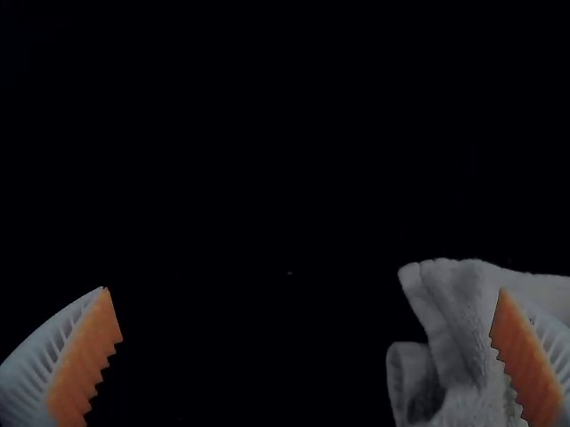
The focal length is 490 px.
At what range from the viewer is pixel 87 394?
3.90 inches

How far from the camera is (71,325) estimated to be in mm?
100

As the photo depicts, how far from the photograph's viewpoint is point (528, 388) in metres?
0.096

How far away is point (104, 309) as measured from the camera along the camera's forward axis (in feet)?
0.368

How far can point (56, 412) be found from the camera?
3.15 inches

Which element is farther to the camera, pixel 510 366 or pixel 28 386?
pixel 510 366

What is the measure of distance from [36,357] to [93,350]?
0.018m

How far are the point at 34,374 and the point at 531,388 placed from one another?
110 millimetres

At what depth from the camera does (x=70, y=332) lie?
10.0 cm

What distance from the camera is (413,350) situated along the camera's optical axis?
0.217m

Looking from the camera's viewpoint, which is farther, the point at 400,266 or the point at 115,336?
the point at 400,266

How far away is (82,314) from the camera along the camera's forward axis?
0.105m

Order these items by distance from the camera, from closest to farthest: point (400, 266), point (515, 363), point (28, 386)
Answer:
point (28, 386) < point (515, 363) < point (400, 266)

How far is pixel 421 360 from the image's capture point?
0.212m

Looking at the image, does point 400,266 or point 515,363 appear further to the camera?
point 400,266

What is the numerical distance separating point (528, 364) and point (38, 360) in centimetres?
11.0

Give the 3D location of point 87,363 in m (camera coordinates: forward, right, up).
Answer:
(0.101, -0.053, -0.033)

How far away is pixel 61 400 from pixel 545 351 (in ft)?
0.347

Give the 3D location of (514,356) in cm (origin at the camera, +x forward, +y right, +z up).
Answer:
(10.7, 5.0, -3.3)

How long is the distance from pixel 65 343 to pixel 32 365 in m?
0.011

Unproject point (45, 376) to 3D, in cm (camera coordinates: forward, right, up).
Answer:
(8.5, -5.6, -3.3)

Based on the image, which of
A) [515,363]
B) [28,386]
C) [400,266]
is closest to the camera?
[28,386]
